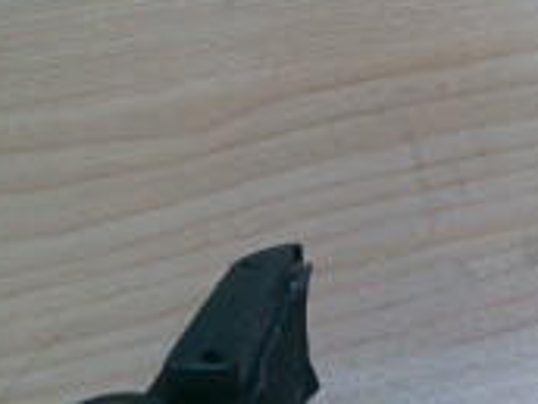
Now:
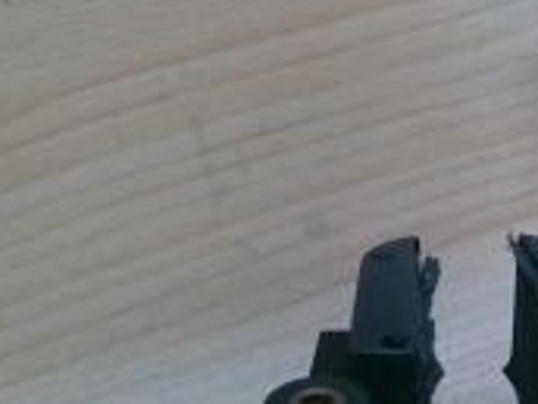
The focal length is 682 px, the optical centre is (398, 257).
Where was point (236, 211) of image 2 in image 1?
[452, 229]
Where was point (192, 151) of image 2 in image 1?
[408, 166]
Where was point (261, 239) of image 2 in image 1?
[478, 261]
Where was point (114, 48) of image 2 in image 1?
[331, 58]
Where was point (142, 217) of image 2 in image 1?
[358, 226]
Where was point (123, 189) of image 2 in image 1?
[340, 197]
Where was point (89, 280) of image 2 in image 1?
hidden
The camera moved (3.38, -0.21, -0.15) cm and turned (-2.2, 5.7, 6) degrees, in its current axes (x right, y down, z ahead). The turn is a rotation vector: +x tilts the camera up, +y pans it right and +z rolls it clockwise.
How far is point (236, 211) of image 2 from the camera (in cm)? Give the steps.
Match in image 1: (452, 229)
Lens distortion: small
Corrected for the turn = (452, 229) rotated by (2.2, -5.7, -6) degrees = (380, 201)
Disparity in x = 380 − 236 = 144 px
Pixels from centre = 380 − 398 = -18 px
Depth = (focal length × move right − pixels from centre × move ahead) ÷ disparity = (682 × 3.38 − (-18) × (-0.15)) ÷ 144 = (2305.16 − 2.7) ÷ 144 = 2302.46 ÷ 144 = 16.0 cm
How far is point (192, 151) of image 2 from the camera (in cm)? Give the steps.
Match in image 1: (408, 166)
Lens distortion: small
Corrected for the turn = (408, 166) rotated by (2.2, -5.7, -6) degrees = (329, 142)
Disparity in x = 329 − 192 = 137 px
Pixels from centre = 329 − 398 = -69 px
Depth = (focal length × move right − pixels from centre × move ahead) ÷ disparity = (682 × 3.38 − (-69) × (-0.15)) ÷ 137 = (2305.16 − 10.35) ÷ 137 = 2294.81 ÷ 137 = 16.8 cm
